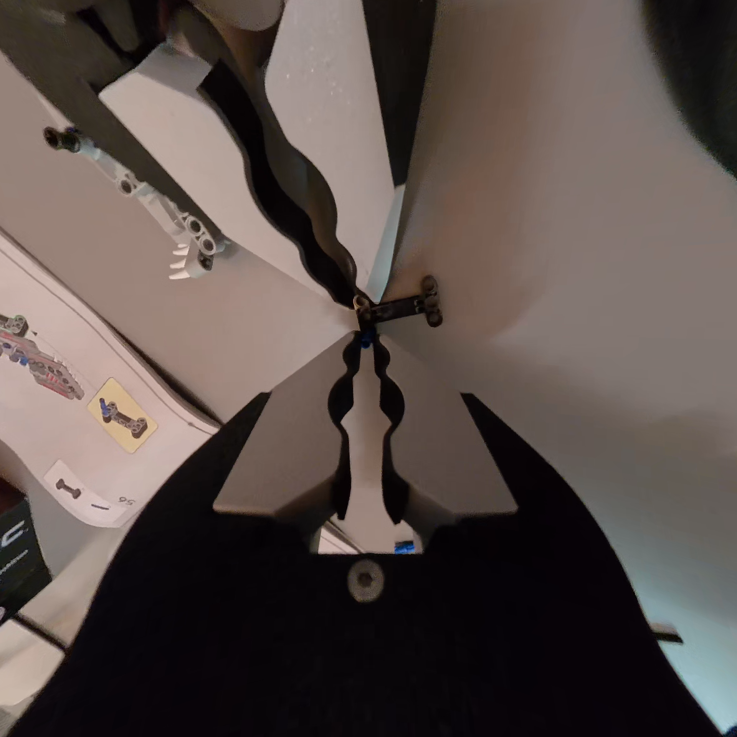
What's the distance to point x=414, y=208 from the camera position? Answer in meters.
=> 0.138 meters or so.
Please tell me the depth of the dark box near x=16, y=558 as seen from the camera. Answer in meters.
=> It's roughly 0.225 meters from the lens.
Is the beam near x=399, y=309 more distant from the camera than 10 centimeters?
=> Yes
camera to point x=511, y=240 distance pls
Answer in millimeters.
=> Its depth is about 139 millimeters.
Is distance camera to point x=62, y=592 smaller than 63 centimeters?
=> Yes
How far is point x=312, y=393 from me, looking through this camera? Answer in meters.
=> Looks like 0.096 meters.
